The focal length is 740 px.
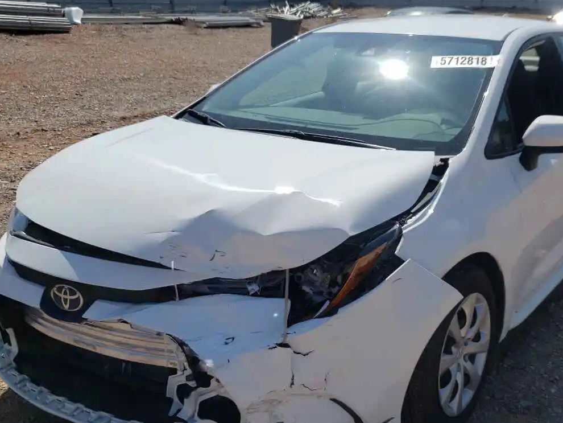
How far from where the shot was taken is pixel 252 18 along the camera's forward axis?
27.6m

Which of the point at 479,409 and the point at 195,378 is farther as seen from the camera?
the point at 479,409

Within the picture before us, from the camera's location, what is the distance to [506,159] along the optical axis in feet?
11.0

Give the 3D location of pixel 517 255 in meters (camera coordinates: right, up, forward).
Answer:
(1.07, -0.20, 3.32)

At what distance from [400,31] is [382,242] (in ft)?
6.16

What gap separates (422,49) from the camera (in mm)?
3875

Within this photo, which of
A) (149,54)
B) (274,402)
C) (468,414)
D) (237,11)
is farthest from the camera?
(237,11)

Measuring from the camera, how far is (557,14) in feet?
58.1

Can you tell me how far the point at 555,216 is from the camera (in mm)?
3754

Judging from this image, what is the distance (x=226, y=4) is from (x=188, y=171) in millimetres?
32765

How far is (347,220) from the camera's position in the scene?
8.54 feet

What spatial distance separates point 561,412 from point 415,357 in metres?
1.09

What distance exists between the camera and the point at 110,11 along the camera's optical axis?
29.0 metres

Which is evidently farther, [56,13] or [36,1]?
[36,1]

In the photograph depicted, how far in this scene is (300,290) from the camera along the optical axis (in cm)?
253

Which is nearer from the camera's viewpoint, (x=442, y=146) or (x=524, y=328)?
(x=442, y=146)

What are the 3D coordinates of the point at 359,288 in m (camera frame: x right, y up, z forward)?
(0.27, -0.26, 2.53)

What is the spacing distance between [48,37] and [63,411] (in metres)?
17.0

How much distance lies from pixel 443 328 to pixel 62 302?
138 cm

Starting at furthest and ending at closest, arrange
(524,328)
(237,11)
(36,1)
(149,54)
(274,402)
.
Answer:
1. (237,11)
2. (36,1)
3. (149,54)
4. (524,328)
5. (274,402)

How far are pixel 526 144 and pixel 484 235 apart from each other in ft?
2.07

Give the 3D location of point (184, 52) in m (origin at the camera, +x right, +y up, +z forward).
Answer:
(-2.32, 3.83, 17.95)

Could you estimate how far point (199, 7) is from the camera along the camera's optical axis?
3302 centimetres
